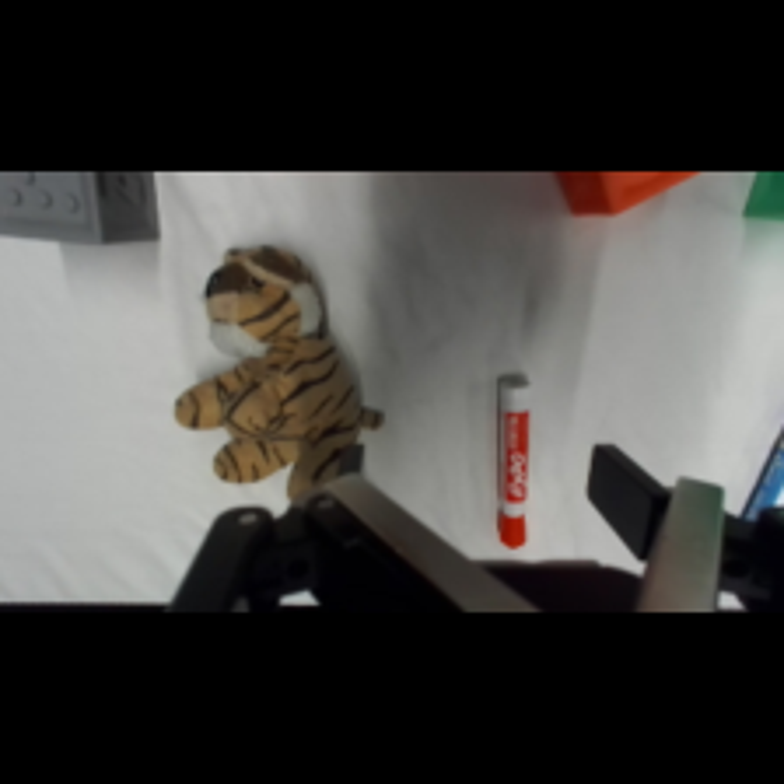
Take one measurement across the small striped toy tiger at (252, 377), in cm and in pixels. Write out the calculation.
Actual size ≈ 9.6 cm
Edge pixels: (178, 412), (333, 340)
Apparent size = √((333 − 178)² + (412 − 340)²) = 171 px
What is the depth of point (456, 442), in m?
0.286
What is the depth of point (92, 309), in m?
0.257
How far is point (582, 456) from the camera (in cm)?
28.8
